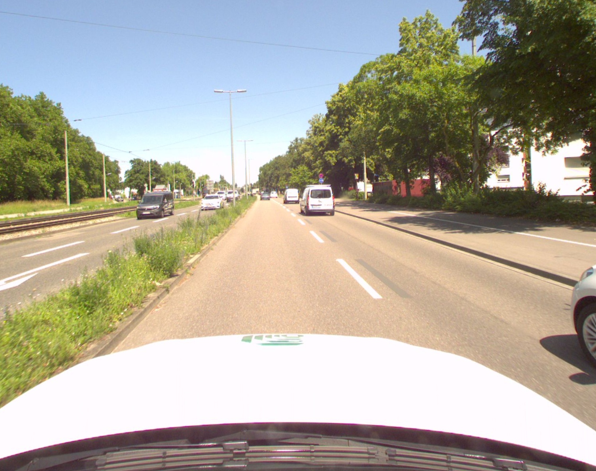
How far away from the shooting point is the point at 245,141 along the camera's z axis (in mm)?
52739

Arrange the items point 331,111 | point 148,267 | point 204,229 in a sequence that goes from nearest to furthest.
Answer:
point 148,267 → point 204,229 → point 331,111

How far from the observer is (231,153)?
26.6m

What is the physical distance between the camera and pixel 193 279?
685 cm

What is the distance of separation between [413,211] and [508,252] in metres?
13.4

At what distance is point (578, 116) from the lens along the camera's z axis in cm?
1300

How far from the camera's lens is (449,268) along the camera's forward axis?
7718 mm

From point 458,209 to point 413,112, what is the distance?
230 inches

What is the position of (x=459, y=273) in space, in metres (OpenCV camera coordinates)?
(2.83, 0.64, 7.20)

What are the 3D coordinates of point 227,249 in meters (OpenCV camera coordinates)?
(-1.91, 0.35, 10.29)

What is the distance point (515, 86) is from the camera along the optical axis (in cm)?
1301

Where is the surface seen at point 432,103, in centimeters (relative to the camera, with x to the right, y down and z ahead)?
(799, -785, 2292)

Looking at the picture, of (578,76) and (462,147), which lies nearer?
(578,76)

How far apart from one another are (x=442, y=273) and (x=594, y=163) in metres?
8.92

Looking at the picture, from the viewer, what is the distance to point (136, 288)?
17.5 ft

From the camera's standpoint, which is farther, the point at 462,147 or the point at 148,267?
the point at 462,147

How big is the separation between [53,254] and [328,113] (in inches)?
2135

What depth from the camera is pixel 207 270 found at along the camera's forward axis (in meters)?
7.61

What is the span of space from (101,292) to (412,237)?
989 cm

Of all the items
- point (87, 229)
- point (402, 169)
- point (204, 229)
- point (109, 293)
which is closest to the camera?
point (109, 293)

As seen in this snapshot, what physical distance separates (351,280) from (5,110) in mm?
72131

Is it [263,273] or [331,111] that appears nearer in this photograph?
[263,273]

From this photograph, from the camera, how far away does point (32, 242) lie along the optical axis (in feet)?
47.4
